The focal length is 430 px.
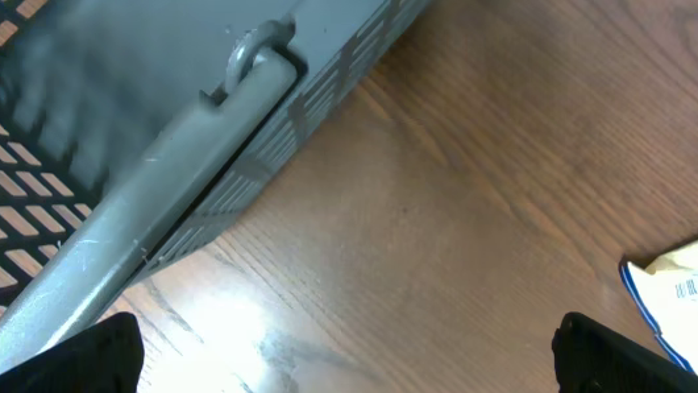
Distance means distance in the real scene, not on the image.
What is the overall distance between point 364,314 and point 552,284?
0.167 meters

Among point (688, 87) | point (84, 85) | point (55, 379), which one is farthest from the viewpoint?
point (688, 87)

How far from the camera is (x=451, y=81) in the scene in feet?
1.250

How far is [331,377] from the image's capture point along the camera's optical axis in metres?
0.358

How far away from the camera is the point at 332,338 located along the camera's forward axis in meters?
0.360

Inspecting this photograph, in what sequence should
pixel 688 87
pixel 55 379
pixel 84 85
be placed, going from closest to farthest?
pixel 55 379, pixel 84 85, pixel 688 87

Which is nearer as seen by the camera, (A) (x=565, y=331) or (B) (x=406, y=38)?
(A) (x=565, y=331)

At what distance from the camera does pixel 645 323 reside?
0.378 metres

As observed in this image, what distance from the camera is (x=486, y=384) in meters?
0.368

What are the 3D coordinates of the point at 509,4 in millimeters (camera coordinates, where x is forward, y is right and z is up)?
(389, 147, 176)

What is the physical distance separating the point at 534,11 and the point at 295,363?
37.7 centimetres

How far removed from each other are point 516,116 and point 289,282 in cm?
24.8

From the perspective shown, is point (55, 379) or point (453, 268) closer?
point (55, 379)

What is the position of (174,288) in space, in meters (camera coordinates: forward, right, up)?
(0.352, -0.144, -0.076)

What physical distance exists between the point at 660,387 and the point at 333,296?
30.9 centimetres

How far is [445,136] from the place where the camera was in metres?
0.378

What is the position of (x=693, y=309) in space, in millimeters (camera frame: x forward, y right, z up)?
(343, 275, -90)

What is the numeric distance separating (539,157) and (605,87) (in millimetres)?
92

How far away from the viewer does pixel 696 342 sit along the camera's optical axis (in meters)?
0.343

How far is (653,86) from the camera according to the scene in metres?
0.392

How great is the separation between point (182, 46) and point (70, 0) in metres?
0.108

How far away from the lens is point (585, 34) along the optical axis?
0.391 m

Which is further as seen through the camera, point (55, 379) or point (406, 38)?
point (406, 38)
